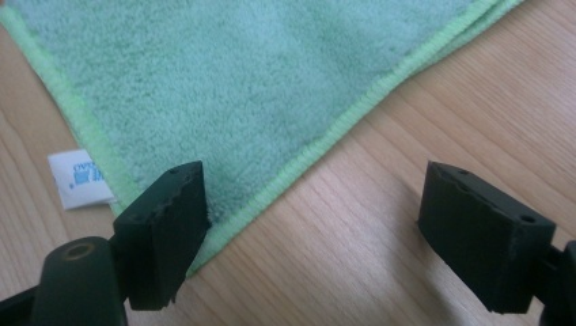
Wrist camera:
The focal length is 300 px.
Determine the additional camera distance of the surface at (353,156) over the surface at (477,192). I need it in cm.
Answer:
4.4 centimetres
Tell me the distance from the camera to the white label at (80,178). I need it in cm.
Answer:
11.0 centimetres
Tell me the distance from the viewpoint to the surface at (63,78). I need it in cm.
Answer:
10.9 centimetres
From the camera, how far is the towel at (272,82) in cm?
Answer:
10.5 centimetres
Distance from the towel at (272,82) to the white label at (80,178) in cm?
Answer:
8.0 centimetres
